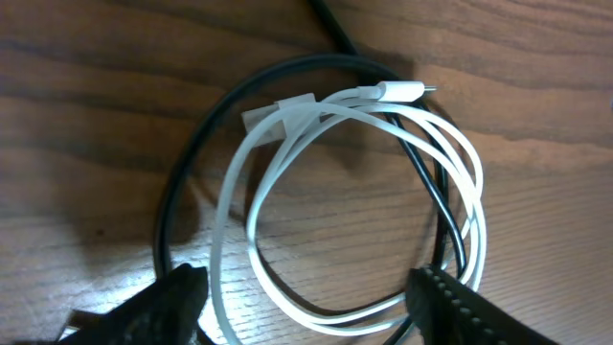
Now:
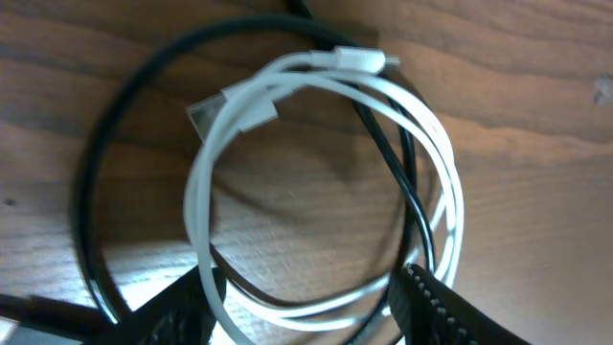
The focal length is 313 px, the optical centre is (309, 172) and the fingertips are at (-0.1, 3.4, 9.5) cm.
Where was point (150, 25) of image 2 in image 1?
[217, 69]
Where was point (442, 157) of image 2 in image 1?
[469, 174]
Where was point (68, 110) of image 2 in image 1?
[146, 148]
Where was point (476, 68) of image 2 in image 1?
[501, 86]
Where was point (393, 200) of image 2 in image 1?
[425, 213]
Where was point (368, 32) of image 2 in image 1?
[405, 61]
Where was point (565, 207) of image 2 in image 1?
[584, 210]
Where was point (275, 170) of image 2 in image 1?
[321, 190]
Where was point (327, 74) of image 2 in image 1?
[371, 106]
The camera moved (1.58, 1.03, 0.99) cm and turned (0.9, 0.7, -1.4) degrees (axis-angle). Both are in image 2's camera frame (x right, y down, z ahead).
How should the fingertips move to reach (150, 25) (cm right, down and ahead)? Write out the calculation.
Same point in image 1: (217, 69)
Lens distortion: small
Without the rotation = (217, 69) rotated by (-0.9, -0.7, 1.4) degrees = (216, 72)
Disparity in x = 216 - 150 = 66 px
Pixels from centre = 216 - 309 = -93 px
Depth = (focal length × move right - pixels from centre × move ahead) / disparity = (313 × 1.58 - (-93) × 0.99) / 66 = (494.54 - (-92.07)) / 66 = 586.61 / 66 = 8.9 cm
Right of the camera ≈ -4.6 cm
Down from the camera ≈ -4.3 cm
Offset = (right, down, depth) - fingertips = (-4.6, -4.3, 8.9) - (-0.1, 3.4, 9.5) = (-4.5, -7.7, -0.6) cm
Between the fingers? no
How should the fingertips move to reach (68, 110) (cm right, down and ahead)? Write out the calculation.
Same point in image 1: (146, 148)
Lens distortion: small
Without the rotation = (146, 148) rotated by (-0.9, -0.7, 1.4) degrees = (142, 149)
Disparity in x = 142 - 68 = 74 px
Pixels from centre = 142 - 309 = -167 px
Depth = (focal length × move right - pixels from centre × move ahead) / disparity = (313 × 1.58 - (-167) × 0.99) / 74 = (494.54 - (-165.33)) / 74 = 659.87 / 74 = 8.9 cm
Right of the camera = (x - centre x) × depth / focal length = (68 - 309) × 8.9 / 313 = -6.9 cm
Down from the camera = (y - centre y) × depth / focal length = (110 - 172) × 8.9 / 313 = -1.8 cm
Offset = (right, down, depth) - fingertips = (-6.9, -1.8, 8.9) - (-0.1, 3.4, 9.5) = (-6.8, -5.2, -0.6) cm
Between the fingers? no
